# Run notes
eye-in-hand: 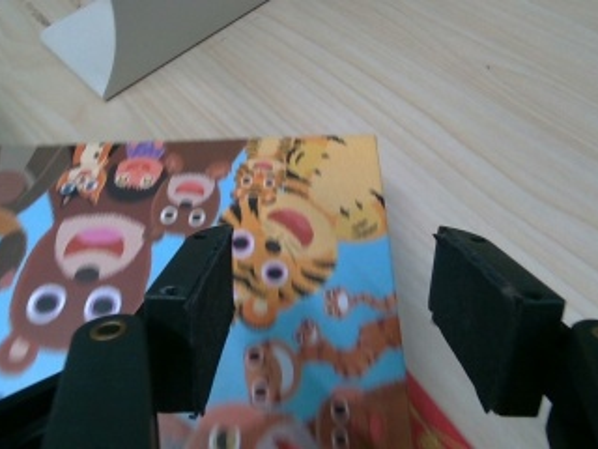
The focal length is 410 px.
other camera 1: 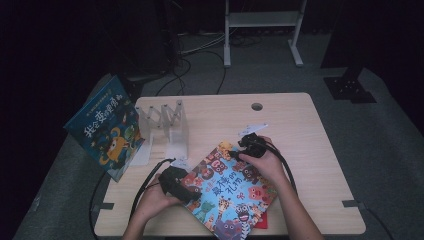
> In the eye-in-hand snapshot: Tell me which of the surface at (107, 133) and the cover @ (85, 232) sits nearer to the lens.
the cover @ (85, 232)
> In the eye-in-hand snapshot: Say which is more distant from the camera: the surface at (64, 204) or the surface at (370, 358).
the surface at (64, 204)
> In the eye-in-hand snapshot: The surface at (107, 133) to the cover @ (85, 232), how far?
8.9 centimetres
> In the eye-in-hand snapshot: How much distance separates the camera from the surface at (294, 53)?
23.0 centimetres
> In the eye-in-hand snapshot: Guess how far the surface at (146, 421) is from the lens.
4.2 centimetres
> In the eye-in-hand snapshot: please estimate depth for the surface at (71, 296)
12.6 centimetres
